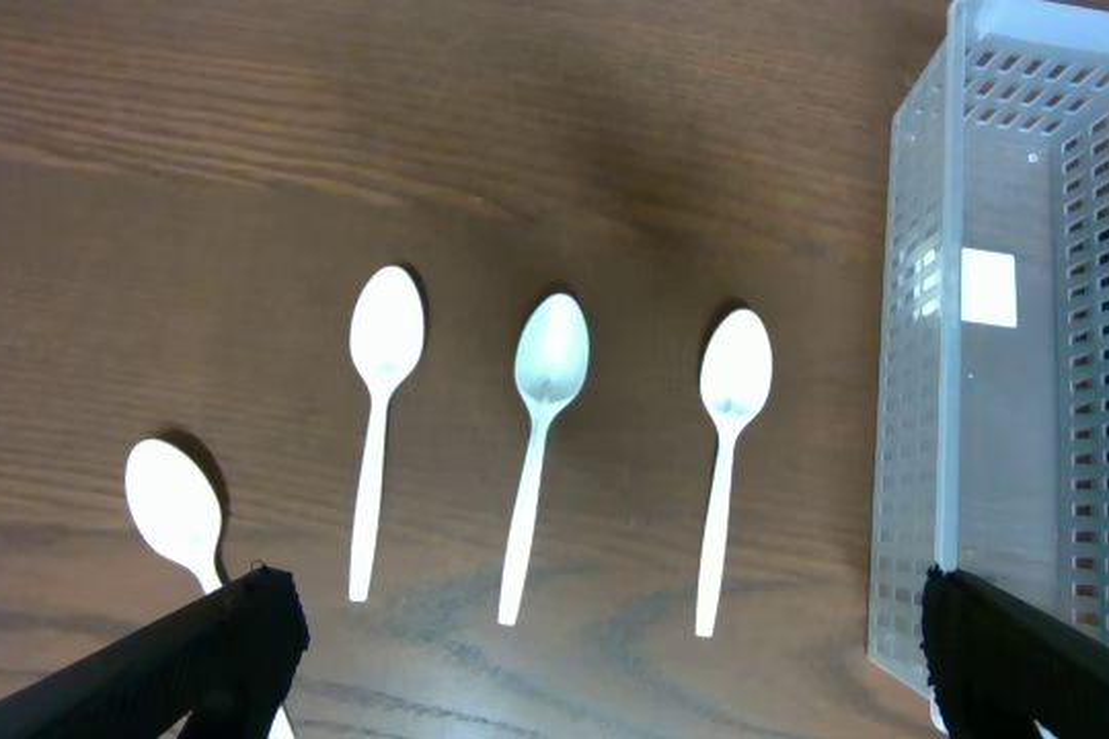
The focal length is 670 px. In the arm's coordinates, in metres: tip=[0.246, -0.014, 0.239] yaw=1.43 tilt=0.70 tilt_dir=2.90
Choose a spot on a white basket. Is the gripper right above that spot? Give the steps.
White basket: pixel (1058, 483)
Spot straight below the gripper: (560, 554)
Gap right in the picture ≈ 0.270 m
Gap up in the picture ≈ 0.038 m
Picture right, in the arm's axes = (cos(yaw), sin(yaw)) = (cos(1.43), sin(1.43)) = (0.140, 0.990)
Picture up, in the arm's axes = (-sin(yaw), cos(yaw)) = (-0.990, 0.140)
Move = gap right * picture right + gap up * picture up = 0.270 * (0.140, 0.990) + 0.038 * (-0.990, 0.140) = (0.000, 0.273) m
New position = tip + move = (0.246, -0.014) + (0.000, 0.273) = (0.246, 0.259) m
Length of the move = sqrt(0.000^2 + 0.273^2) = 0.273 m
Lined up (within 0.02 m)? 0.273 >= 0.02, so no
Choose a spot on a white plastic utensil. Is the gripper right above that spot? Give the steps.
White plastic utensil: pixel (551, 360)
Spot straight below the gripper: (560, 554)
Gap right in the picture ≈ -0.008 m
Gap up in the picture ≈ 0.097 m
Picture right, in the arm's axes = (cos(yaw), sin(yaw)) = (cos(1.43), sin(1.43)) = (0.140, 0.990)
Picture up, in the arm's axes = (-sin(yaw), cos(yaw)) = (-0.990, 0.140)
Move = gap right * picture right + gap up * picture up = -0.008 * (0.140, 0.990) + 0.097 * (-0.990, 0.140) = (-0.097, 0.006) m
New position = tip + move = (0.246, -0.014) + (-0.097, 0.006) = (0.149, -0.008) m
Length of the move = sqrt((-0.097)^2 + 0.006^2) = 0.097 m
Lined up (within 0.02 m)? 0.097 >= 0.02, so no
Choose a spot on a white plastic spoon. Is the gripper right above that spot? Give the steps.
White plastic spoon: pixel (387, 335)
Spot straight below the gripper: (560, 554)
Gap right in the picture ≈ -0.092 m
Gap up in the picture ≈ 0.108 m
Picture right, in the arm's axes = (cos(yaw), sin(yaw)) = (cos(1.43), sin(1.43)) = (0.140, 0.990)
Picture up, in the arm's axes = (-sin(yaw), cos(yaw)) = (-0.990, 0.140)
Move = gap right * picture right + gap up * picture up = -0.092 * (0.140, 0.990) + 0.108 * (-0.990, 0.140) = (-0.120, -0.076) m
New position = tip + move = (0.246, -0.014) + (-0.120, -0.076) = (0.126, -0.090) m
Length of the move = sqrt((-0.120)^2 + (-0.076)^2) = 0.142 m
Lined up (within 0.02 m)? 0.142 >= 0.02, so no
